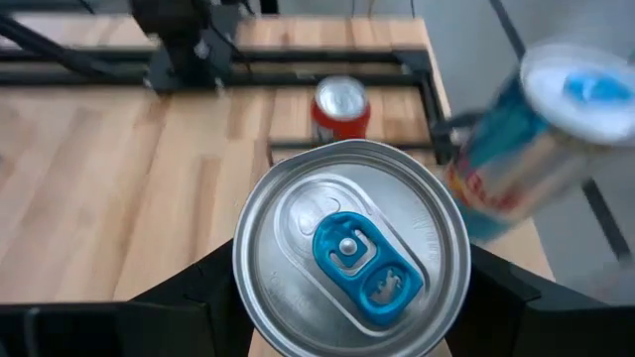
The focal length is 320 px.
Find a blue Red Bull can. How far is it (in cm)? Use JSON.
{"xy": [557, 124], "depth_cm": 11.4}
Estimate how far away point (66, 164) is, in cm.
43.6
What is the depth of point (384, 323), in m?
0.07
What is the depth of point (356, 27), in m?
0.58
